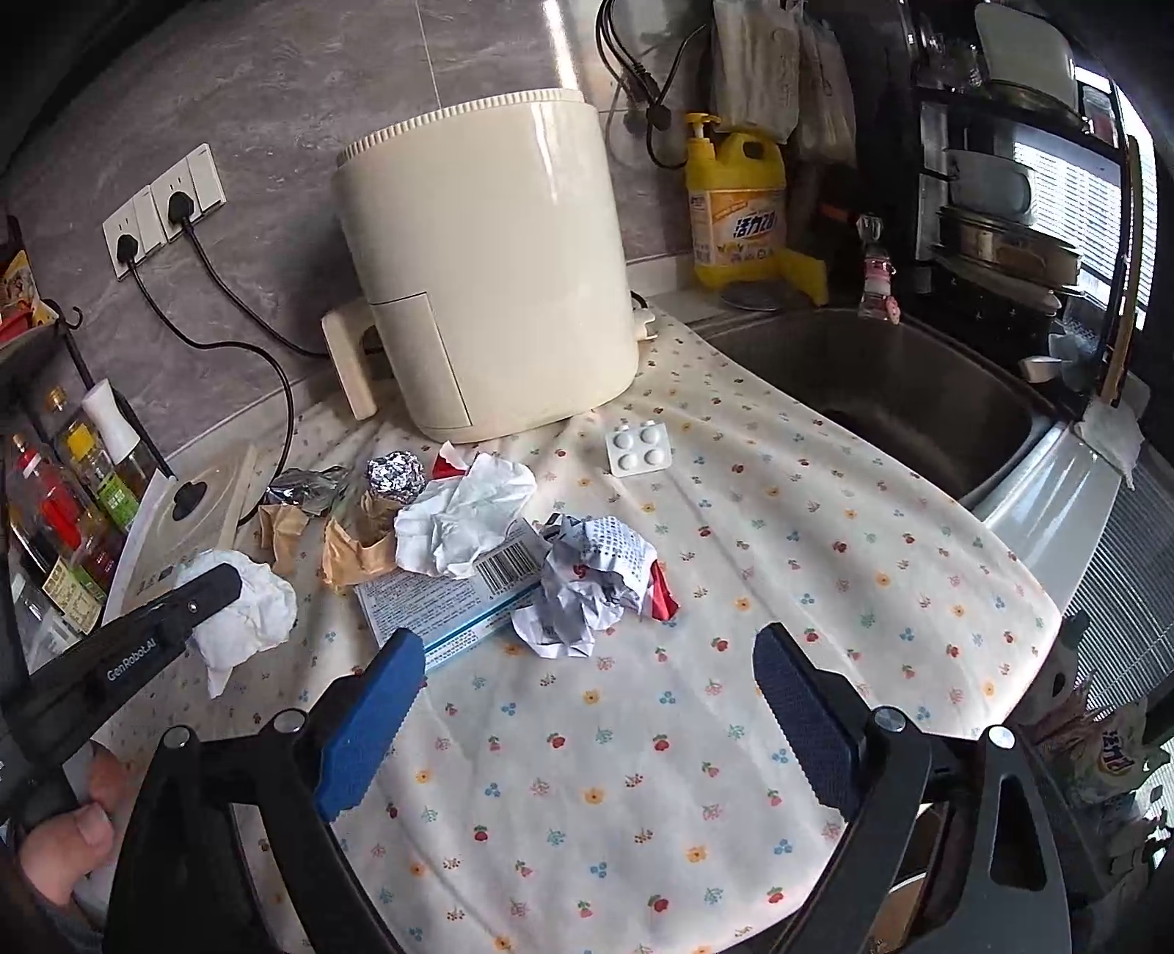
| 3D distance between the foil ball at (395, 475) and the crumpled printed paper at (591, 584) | 0.179 m |
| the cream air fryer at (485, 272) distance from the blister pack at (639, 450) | 0.156 m |
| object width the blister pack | 0.043 m |
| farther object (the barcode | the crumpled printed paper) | the barcode |
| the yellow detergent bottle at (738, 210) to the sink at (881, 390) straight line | 0.292 m |
